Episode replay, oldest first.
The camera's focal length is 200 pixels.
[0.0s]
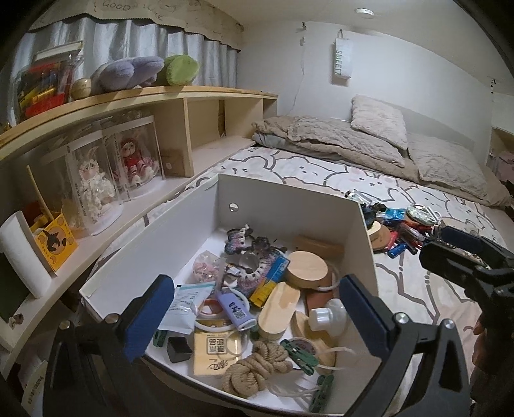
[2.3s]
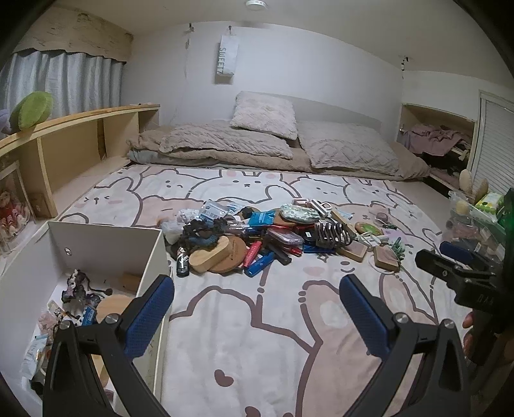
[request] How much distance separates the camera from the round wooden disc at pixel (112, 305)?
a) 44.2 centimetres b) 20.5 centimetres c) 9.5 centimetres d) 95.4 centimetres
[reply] b)
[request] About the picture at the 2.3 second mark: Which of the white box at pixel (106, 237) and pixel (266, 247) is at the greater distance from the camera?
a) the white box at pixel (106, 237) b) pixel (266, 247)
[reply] b)
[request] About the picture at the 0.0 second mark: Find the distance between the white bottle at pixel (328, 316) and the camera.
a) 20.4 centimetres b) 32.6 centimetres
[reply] a)
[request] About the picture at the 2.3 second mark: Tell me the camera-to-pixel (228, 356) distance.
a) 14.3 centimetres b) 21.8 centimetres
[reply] b)
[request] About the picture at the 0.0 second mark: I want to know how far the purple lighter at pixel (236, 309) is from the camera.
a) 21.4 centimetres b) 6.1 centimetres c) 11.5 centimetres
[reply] a)
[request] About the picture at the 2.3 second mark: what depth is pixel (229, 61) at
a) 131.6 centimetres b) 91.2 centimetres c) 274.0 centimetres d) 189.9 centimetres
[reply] b)
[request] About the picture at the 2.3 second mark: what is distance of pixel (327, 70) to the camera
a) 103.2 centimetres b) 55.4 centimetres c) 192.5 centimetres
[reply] a)
